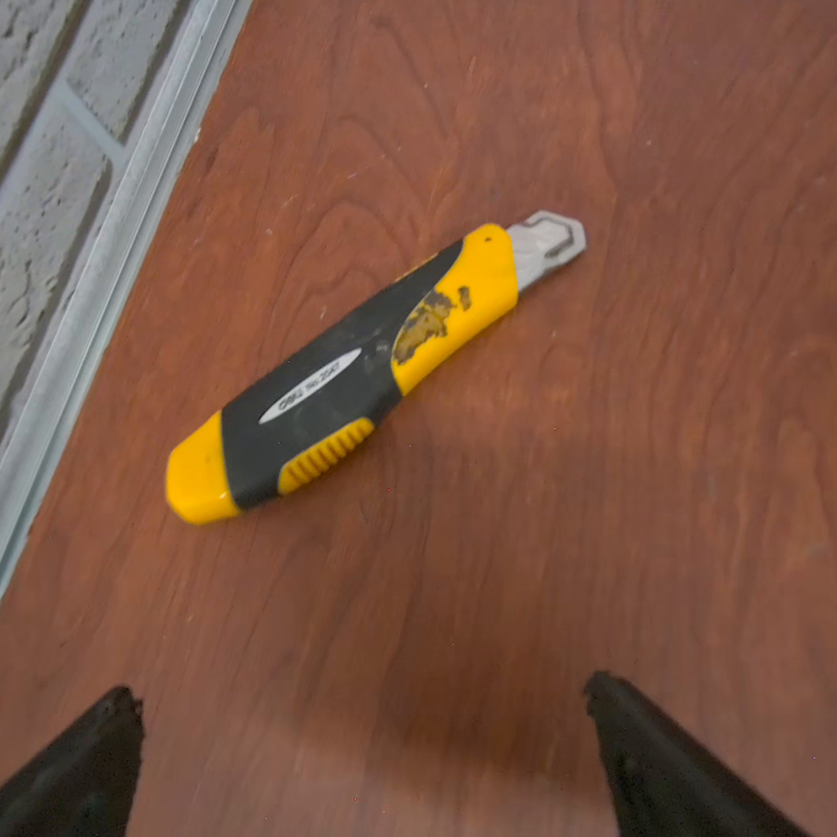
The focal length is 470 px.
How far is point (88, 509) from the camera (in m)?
0.19
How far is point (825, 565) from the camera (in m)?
0.12
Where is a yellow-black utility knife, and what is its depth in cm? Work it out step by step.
Pixel: (314, 408)
Edge pixels: (176, 512), (571, 218)
Span in pixels = sqrt((571 - 176)**2 + (512 - 218)**2) = 492 px
Actual span ~ 16.0 cm
Depth = focal length * actual span / span in pixels = 470 * 16.0 / 492 = 15.3 cm
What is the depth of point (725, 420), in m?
0.14
